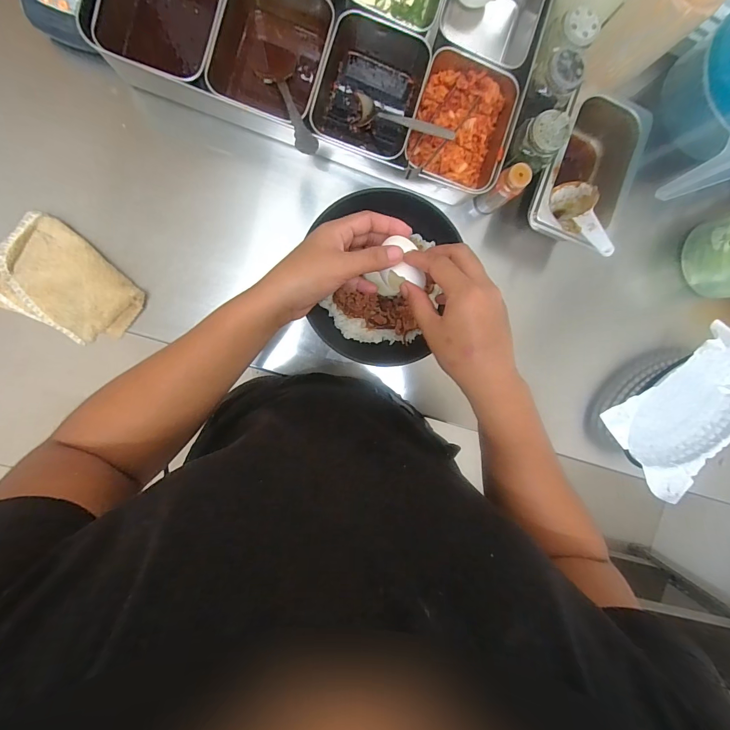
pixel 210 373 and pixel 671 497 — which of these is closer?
pixel 210 373

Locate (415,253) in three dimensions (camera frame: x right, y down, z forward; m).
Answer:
(0.042, -0.094, 0.311)

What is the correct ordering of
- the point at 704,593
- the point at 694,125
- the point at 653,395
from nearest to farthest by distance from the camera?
the point at 694,125, the point at 653,395, the point at 704,593

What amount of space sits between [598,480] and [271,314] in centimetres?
178.3

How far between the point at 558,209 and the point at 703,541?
4.821 ft

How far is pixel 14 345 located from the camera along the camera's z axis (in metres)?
1.147

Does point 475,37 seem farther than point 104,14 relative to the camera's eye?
Yes

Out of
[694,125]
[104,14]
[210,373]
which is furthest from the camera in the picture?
[694,125]

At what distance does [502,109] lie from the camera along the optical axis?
430mm

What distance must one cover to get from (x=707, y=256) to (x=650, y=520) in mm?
1399

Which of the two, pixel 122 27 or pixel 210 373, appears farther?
pixel 122 27

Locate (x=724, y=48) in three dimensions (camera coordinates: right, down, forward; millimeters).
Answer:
(356, -314, 366)

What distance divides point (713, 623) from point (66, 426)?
5.456ft

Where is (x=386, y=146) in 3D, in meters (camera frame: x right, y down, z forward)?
(0.026, -0.262, 0.443)

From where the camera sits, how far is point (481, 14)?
461 millimetres

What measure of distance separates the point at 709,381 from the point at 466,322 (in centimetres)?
49.3

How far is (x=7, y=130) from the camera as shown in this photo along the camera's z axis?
39.8 cm

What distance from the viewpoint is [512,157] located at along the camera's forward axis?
406mm

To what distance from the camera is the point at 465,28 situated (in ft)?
1.509

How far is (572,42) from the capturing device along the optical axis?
0.372 metres

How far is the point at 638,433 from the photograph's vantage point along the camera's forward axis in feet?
1.681

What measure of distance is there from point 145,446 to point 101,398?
0.156 ft

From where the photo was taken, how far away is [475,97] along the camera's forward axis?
41.9cm
